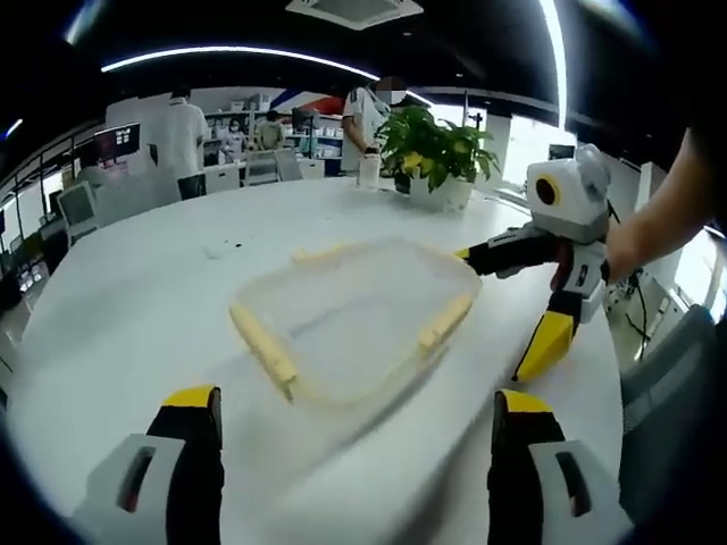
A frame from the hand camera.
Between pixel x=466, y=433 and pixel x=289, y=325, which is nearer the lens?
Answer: Pixel x=466, y=433
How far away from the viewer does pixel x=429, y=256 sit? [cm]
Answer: Roughly 22cm
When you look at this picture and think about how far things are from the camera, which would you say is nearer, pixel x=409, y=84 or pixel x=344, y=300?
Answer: Pixel x=344, y=300
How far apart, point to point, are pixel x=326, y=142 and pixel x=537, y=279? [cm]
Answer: Roughly 493cm
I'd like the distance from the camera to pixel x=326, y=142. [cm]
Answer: Roughly 429cm
